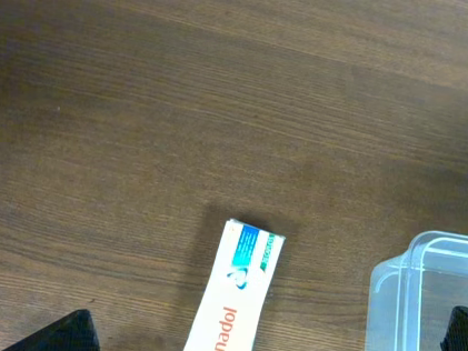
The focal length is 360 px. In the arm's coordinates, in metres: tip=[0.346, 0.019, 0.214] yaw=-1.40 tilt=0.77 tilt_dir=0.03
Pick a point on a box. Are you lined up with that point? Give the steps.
Box: pixel (232, 304)
Where the gripper would land if lowered straight down: (240, 318)
Offset right in the image: about -0.006 m
Offset up in the image: about 0.011 m
Image right, in the arm's axes = (cos(yaw), sin(yaw)) = (cos(-1.40), sin(-1.40)) = (0.170, -0.985)
Image up, in the arm's axes = (-sin(yaw), cos(yaw)) = (0.985, 0.170)
Move = offset right * image right + offset up * image up = -0.006 * (0.170, -0.985) + 0.011 * (0.985, 0.170) = (0.010, 0.008) m
Goal = tip + move = (0.346, 0.019) + (0.010, 0.008) = (0.356, 0.027) m
Distance to move = sqrt(0.010^2 + 0.008^2) = 0.013 m
Lined up (within 0.02 m)? 0.013 < 0.02, so yes
